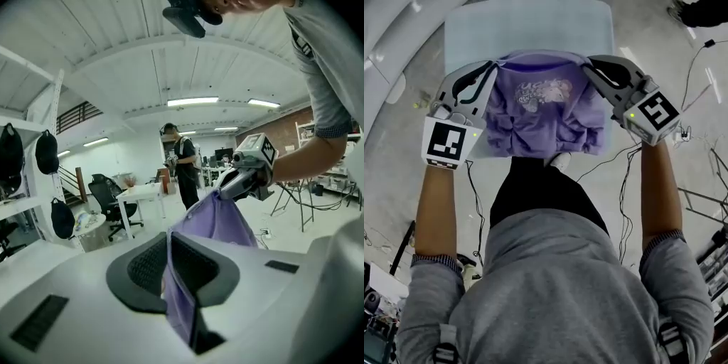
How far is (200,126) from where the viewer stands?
4.582 metres

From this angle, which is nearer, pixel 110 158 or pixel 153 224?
pixel 153 224

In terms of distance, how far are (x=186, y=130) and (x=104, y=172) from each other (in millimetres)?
3983

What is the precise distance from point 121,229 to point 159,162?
2901mm

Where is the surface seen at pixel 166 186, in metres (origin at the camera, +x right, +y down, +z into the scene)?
(-0.559, 0.145, 3.894)

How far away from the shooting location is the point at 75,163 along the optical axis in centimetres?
332.5

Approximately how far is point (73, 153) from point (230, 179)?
5.901 m

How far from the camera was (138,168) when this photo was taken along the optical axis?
3.918 m

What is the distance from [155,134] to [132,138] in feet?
3.133

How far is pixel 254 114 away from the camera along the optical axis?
143.62 inches

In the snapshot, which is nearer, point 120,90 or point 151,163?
point 120,90

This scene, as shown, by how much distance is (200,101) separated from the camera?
2.089 meters

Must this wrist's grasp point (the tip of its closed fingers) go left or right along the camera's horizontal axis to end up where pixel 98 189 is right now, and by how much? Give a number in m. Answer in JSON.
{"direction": "left", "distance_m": 1.320}

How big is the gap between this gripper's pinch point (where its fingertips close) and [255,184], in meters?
0.233

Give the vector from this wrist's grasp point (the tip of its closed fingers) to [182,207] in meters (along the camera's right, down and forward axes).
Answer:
(0.023, 0.579, 2.455)

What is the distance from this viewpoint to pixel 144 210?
100.94 inches

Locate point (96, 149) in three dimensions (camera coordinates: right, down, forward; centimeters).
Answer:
(-354.2, -141.3, 351.9)

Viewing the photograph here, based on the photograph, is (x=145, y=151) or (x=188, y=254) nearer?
(x=188, y=254)

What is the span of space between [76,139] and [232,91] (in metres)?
5.738

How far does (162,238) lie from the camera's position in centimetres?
9.2

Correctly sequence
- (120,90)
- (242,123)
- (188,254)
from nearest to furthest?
(188,254) → (120,90) → (242,123)

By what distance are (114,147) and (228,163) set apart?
14.634ft

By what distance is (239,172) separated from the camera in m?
0.257

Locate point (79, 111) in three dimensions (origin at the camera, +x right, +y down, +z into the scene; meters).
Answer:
(-3.460, -2.485, 2.279)

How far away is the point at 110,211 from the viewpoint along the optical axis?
134.9 cm

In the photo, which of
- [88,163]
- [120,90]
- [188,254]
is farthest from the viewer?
[88,163]

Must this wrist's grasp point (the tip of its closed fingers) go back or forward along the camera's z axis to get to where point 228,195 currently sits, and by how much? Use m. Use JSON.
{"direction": "forward", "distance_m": 0.098}
